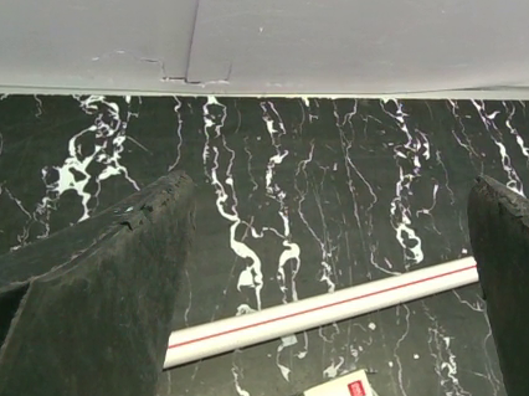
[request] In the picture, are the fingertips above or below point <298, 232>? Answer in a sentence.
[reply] In the picture, the fingertips are above point <298, 232>.
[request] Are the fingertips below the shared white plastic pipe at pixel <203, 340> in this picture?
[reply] No.
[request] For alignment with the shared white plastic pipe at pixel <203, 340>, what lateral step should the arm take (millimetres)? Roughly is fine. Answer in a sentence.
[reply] The sideways correction needed to align the end effector with the shared white plastic pipe at pixel <203, 340> is 104 mm left.
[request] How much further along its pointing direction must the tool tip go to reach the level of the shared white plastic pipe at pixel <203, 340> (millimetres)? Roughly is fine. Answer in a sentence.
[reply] The approach depth from the fingertips to the shared white plastic pipe at pixel <203, 340> is about 55 mm.
